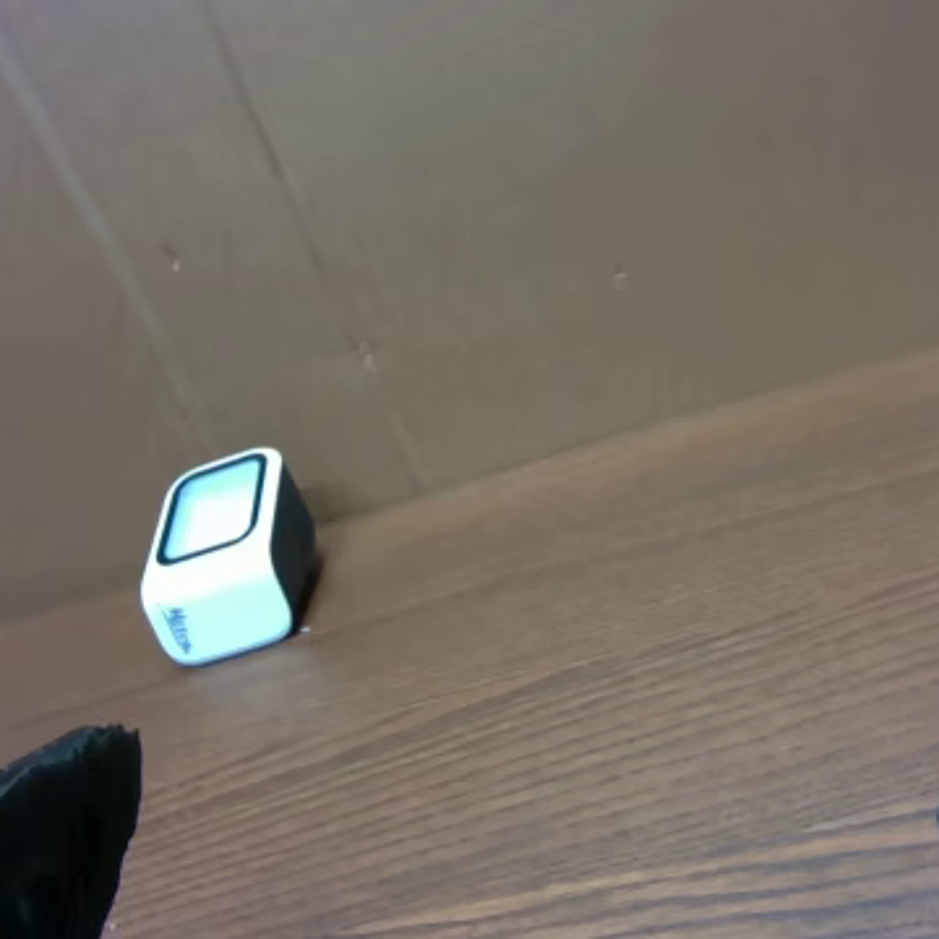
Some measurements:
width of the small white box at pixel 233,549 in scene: 0.112 metres
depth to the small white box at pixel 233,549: 0.517 metres
